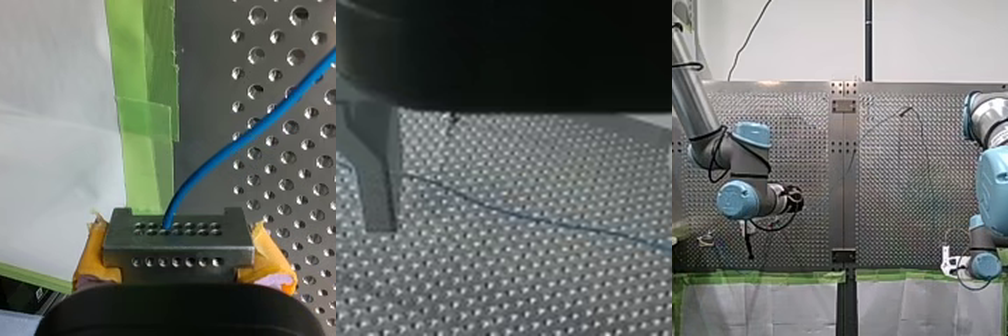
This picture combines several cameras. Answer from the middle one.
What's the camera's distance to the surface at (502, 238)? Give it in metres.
The surface at (502, 238) is at a depth of 0.788 m.

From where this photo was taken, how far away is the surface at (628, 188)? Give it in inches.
The estimated depth of the surface at (628, 188) from the camera is 36.2 in.

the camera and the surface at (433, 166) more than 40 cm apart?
yes

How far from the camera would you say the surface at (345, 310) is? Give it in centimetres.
From the lens, the surface at (345, 310) is about 66.0 cm away.

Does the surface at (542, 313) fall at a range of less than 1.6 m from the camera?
yes

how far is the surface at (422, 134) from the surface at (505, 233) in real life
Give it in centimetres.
Straight-line distance, the surface at (505, 233) to the surface at (422, 134): 18.7 cm.

